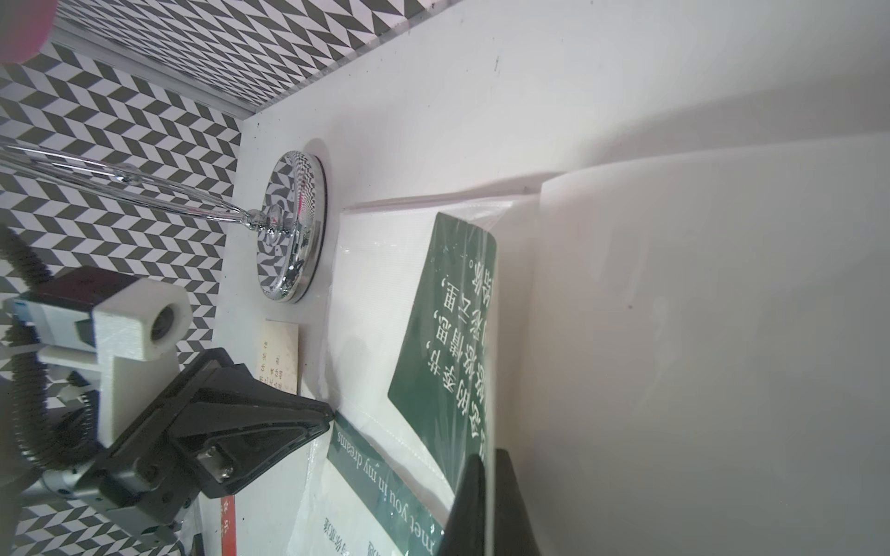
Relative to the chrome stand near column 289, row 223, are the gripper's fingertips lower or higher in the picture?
In the picture, the gripper's fingertips appear lower than the chrome stand near column 289, row 223.
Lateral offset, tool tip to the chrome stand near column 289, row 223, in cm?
Just about 17.3cm to the left.
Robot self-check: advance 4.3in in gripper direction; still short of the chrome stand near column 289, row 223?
Yes.
